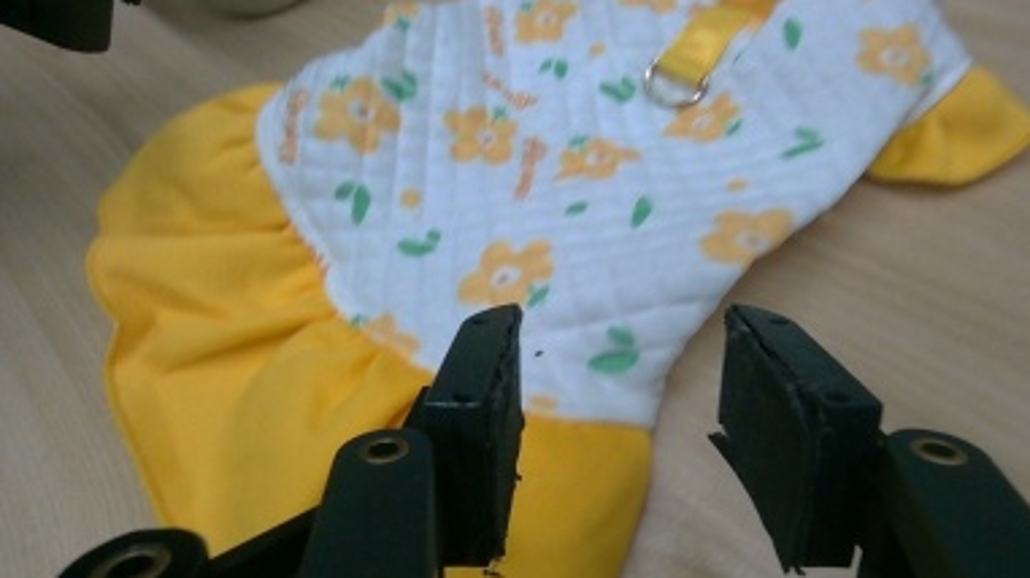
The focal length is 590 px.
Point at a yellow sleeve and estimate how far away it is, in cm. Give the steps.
Pixel: (977, 130)
Opposite edges: (927, 115), (982, 178)
Apparent size = √((982 − 927)² + (178 − 115)²) = 84 px
Physical size ≈ 2.8 cm
Distance = focal length × physical size ÷ apparent size = 590 × 2.8 ÷ 84 = 19.7 cm
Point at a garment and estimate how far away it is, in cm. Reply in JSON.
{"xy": [463, 174], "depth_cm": 20.7}
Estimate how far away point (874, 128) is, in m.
0.19
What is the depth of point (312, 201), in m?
0.20
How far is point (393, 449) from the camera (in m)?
0.07
